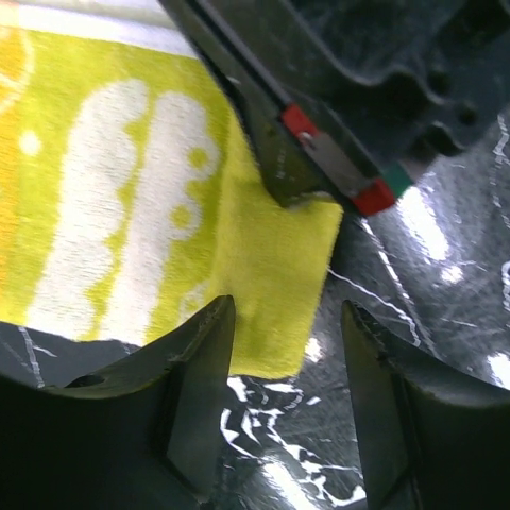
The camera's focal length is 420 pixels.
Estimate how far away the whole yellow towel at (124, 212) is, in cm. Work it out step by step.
Real size ≈ 11.5 cm
Edges: (99, 338), (162, 29)
Size in pixels = √((162 − 99)² + (338 − 29)²) = 315 px
Depth = focal length × real size ÷ size in pixels = 420 × 11.5 ÷ 315 = 15.3 cm
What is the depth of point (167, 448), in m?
0.074
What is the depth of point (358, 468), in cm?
20.3
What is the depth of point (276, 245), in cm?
14.8
